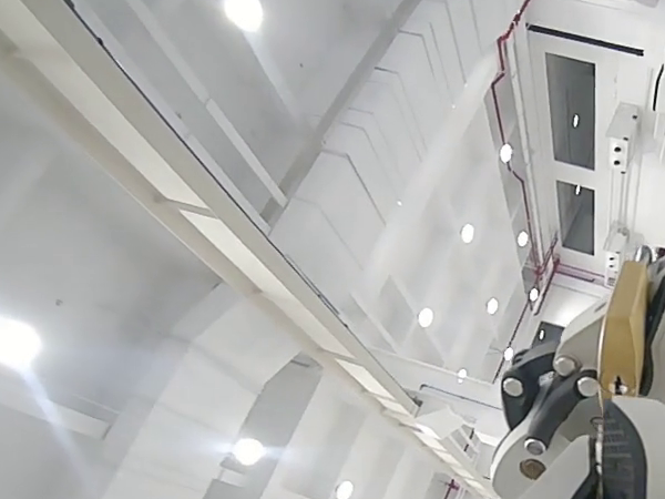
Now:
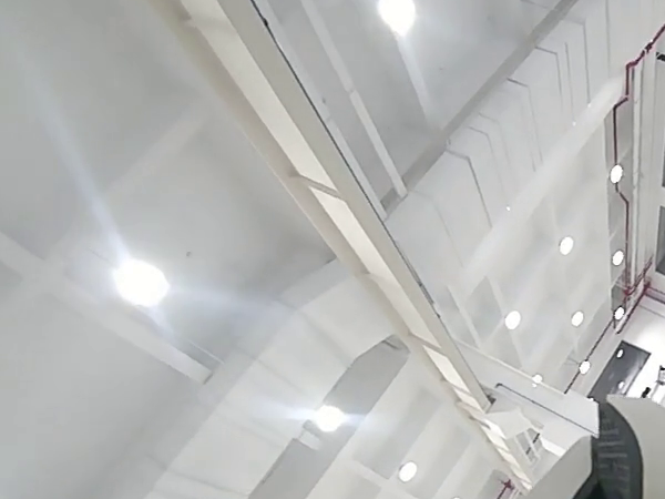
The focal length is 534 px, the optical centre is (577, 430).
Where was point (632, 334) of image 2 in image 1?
[550, 313]
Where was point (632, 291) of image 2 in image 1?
[542, 270]
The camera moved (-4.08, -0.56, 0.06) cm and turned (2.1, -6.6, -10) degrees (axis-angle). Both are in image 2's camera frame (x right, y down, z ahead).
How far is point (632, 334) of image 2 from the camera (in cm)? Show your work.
Same point in image 1: (550, 313)
Lens distortion: small
Corrected for the turn = (550, 313) rotated by (-2.1, 6.6, 10) degrees = (630, 335)
Shift in x = 630 - 632 = -2 px, too small to triangulate
Depth by eye ≈ 781.8 cm
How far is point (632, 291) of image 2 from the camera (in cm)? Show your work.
Same point in image 1: (542, 270)
Lens distortion: small
Corrected for the turn = (542, 270) rotated by (-2.1, 6.6, 10) degrees = (630, 292)
Shift in x = 630 - 632 = -2 px, too small to triangulate
Depth by eye ≈ 779.4 cm
